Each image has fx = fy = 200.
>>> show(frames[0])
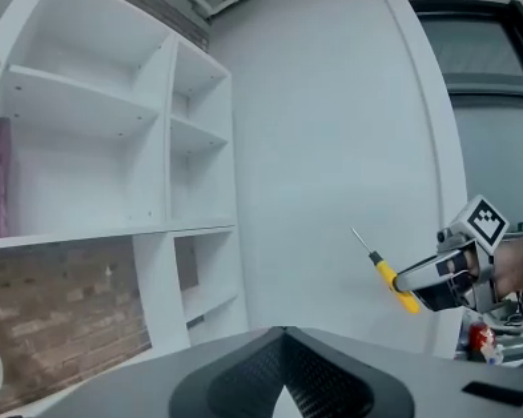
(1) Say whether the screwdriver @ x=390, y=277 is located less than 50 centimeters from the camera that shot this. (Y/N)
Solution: Y
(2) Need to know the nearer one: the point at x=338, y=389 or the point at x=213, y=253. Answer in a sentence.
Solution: The nearer to the camera, of the point at x=338, y=389 and the point at x=213, y=253, is the point at x=338, y=389.
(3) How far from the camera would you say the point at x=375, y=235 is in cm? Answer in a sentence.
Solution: The depth of the point at x=375, y=235 is 67.9 centimeters.
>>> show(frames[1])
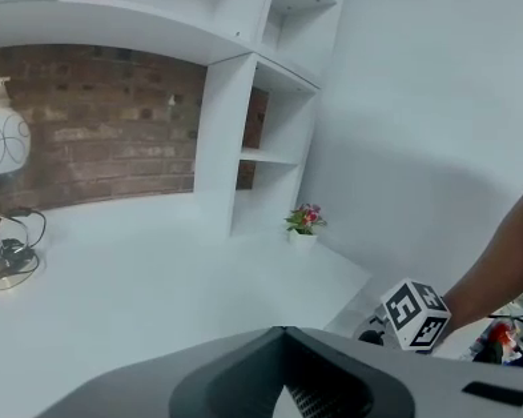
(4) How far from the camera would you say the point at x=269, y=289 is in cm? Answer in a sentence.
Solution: The point at x=269, y=289 lies at roughly 43.8 centimeters from the camera.
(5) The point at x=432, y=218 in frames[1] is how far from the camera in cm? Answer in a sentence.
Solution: The estimated depth of the point at x=432, y=218 in frames[1] from the camera is 54.9 centimeters.
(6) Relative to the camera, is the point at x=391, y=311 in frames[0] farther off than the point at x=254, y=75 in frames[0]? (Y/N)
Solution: N
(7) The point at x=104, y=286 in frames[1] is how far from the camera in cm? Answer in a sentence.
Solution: The point at x=104, y=286 in frames[1] sits 35.0 centimeters from the camera.
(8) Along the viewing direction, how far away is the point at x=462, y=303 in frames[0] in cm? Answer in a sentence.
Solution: The distance from the camera to the point at x=462, y=303 in frames[0] is 19.1 centimeters.
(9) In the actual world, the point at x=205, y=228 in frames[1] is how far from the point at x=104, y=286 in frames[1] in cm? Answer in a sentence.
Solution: The estimated distance from the point at x=104, y=286 in frames[1] to the point at x=205, y=228 in frames[1] is 35.3 centimeters.
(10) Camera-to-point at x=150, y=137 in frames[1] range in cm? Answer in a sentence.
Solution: The distance from the camera to the point at x=150, y=137 in frames[1] is 63.7 centimeters.
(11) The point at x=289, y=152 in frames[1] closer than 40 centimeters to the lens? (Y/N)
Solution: N
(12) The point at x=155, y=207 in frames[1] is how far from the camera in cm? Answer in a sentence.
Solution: From where the picture was taken, the point at x=155, y=207 in frames[1] is about 63.9 centimeters away.
